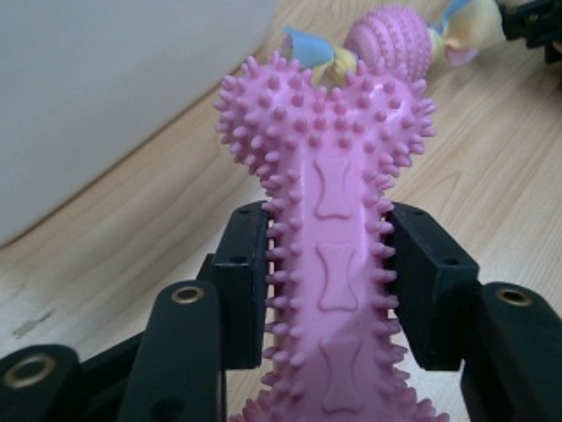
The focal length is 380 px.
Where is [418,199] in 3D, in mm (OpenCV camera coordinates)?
(90, -7, 246)

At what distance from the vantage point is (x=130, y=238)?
0.698ft

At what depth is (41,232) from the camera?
0.207 m

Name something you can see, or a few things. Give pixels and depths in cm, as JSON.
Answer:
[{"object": "pink ball toy", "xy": [396, 34], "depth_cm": 22.7}]

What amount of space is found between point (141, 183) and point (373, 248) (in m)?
0.175

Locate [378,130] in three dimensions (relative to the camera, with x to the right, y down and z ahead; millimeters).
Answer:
(24, -20, 93)

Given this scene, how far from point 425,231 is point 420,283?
1.3 cm

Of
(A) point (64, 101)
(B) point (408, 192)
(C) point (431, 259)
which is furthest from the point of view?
(B) point (408, 192)

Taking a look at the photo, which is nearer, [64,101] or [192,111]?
[64,101]

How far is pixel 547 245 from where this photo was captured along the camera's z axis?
0.806ft

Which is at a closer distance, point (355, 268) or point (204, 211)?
point (355, 268)

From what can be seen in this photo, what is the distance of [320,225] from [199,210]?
150mm

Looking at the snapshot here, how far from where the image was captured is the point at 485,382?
6.6 centimetres

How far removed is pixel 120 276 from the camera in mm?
204

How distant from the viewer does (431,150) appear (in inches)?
10.32

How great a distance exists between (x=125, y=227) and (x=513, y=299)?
195mm

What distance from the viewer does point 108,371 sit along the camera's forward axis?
66mm

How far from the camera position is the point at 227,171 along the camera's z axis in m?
0.236
